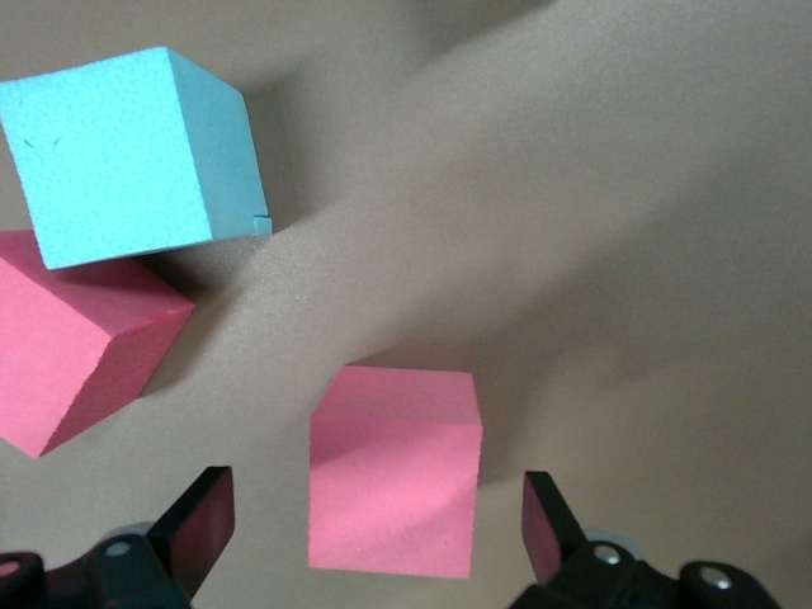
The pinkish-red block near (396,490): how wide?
The estimated width of the pinkish-red block near (396,490) is 5.9 cm.
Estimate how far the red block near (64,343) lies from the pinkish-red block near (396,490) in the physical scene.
The straight-line distance between the pinkish-red block near (396,490) and the red block near (64,343) is 12.7 cm.
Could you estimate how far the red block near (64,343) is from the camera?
The camera is separated from the red block near (64,343) by 16.9 cm.
